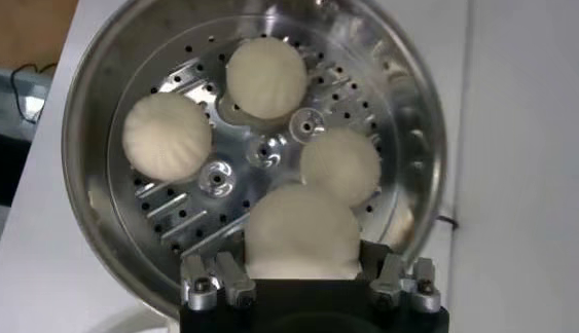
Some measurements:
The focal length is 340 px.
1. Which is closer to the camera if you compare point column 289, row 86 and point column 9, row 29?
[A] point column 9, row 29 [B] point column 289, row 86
[B] point column 289, row 86
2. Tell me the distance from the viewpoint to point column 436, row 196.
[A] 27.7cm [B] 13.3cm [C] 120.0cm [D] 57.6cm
[A] 27.7cm
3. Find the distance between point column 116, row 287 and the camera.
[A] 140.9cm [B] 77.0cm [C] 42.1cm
[C] 42.1cm
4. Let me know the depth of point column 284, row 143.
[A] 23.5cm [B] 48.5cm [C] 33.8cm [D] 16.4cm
[C] 33.8cm
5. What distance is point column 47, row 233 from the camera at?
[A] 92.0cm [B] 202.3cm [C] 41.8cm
[C] 41.8cm
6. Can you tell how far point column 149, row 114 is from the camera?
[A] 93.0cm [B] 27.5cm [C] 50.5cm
[B] 27.5cm
